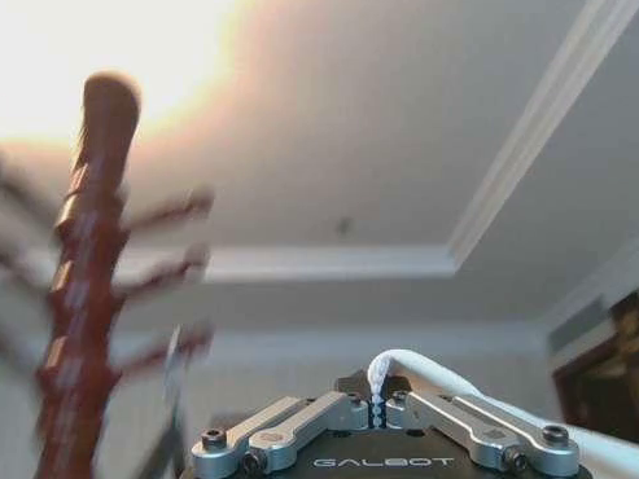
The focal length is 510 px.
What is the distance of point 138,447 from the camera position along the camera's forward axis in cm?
325.2

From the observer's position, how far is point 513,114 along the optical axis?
2066mm

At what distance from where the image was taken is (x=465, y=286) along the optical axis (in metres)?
3.203

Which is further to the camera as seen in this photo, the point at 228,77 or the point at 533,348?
the point at 533,348

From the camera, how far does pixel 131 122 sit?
0.753 metres

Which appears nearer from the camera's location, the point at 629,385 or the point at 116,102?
the point at 116,102

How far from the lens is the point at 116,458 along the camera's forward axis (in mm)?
3235

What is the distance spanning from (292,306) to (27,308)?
157.9 centimetres

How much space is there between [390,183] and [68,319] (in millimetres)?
1975

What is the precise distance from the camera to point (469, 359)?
12.302 ft

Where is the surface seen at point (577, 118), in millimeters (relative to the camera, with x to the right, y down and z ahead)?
(991, -465, 1942)

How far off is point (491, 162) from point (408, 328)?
5.912 feet

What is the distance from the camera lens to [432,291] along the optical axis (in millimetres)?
3253

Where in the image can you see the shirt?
(416,368)

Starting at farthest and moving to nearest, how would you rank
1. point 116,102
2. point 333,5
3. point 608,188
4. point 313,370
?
1. point 313,370
2. point 608,188
3. point 333,5
4. point 116,102

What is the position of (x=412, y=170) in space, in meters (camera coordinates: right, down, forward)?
(0.431, -0.316, 2.354)

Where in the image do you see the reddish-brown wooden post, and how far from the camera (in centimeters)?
[81,341], 58.3 centimeters

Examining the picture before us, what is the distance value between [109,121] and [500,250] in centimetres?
247.4

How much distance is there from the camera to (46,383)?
0.546 meters
